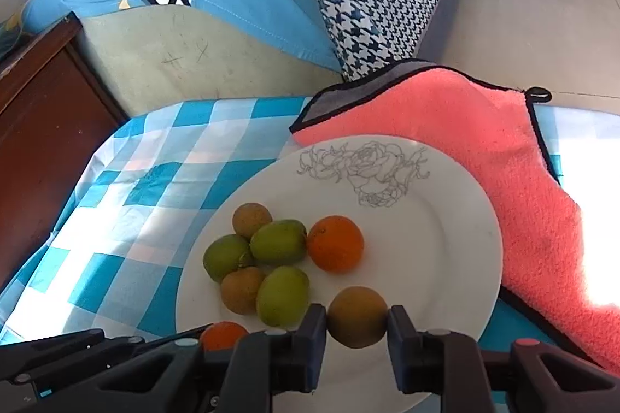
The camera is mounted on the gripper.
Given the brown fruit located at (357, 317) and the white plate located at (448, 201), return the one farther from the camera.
white plate

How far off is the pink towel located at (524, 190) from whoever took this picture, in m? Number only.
0.208

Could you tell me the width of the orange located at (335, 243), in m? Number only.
0.033

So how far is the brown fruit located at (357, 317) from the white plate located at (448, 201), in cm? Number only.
12.1

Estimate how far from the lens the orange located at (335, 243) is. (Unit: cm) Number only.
22.4

